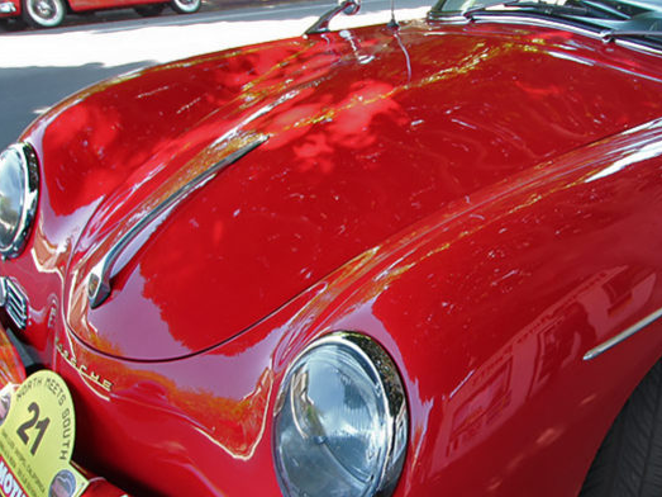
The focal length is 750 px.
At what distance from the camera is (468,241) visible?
4.53ft

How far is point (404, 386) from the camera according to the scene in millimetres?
1180

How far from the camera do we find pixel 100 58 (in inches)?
365

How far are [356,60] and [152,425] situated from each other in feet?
5.05

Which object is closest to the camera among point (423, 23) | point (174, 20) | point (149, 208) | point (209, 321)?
point (209, 321)

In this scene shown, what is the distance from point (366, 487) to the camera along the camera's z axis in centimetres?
117

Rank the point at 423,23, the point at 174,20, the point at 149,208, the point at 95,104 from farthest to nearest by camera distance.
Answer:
the point at 174,20, the point at 423,23, the point at 95,104, the point at 149,208

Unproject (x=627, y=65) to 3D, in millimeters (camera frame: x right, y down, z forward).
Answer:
(900, -559, 2208)

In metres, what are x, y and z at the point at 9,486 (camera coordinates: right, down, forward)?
(-0.66, 0.51, 1.70)

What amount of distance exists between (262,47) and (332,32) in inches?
12.7

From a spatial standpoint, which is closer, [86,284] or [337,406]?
[337,406]

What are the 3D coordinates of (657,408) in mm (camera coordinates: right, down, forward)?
(721, 352, 1541)

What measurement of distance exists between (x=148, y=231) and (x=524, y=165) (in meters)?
0.88

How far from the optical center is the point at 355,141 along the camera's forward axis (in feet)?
6.35

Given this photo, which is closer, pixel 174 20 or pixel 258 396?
pixel 258 396

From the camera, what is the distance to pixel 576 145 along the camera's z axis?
5.86ft

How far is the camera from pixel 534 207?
57.2 inches

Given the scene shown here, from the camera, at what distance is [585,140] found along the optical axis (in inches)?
71.2

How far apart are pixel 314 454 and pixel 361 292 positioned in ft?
0.97

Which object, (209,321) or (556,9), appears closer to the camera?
(209,321)

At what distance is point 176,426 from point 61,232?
78 centimetres

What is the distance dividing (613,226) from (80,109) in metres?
1.69

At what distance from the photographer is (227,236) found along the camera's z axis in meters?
1.73
